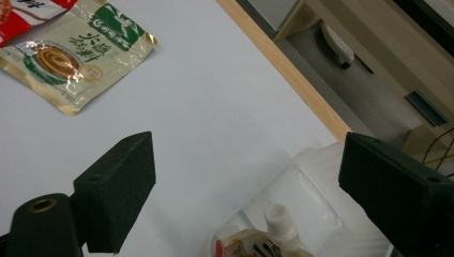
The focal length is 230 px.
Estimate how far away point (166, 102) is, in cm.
35.0
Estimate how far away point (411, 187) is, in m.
0.06
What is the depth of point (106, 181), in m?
0.06
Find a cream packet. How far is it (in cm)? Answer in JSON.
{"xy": [75, 57], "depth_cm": 31.1}
